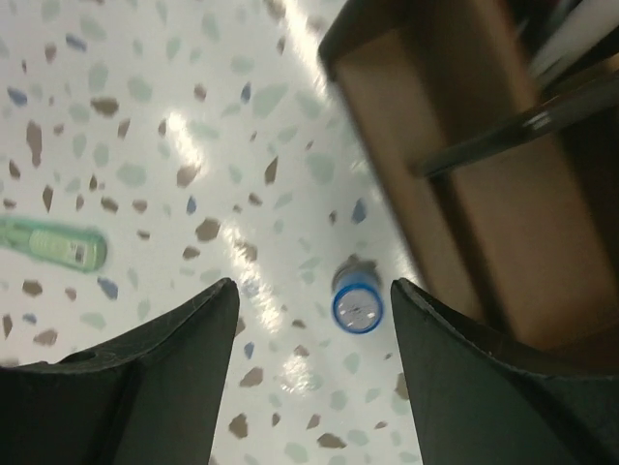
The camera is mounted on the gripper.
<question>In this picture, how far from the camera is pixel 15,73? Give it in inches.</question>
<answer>10.4</answer>
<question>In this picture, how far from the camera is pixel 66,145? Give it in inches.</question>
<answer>10.5</answer>
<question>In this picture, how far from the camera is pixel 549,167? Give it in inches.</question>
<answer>6.3</answer>
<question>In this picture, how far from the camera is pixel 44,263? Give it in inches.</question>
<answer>11.0</answer>
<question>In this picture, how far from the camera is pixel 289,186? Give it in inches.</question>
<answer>10.1</answer>
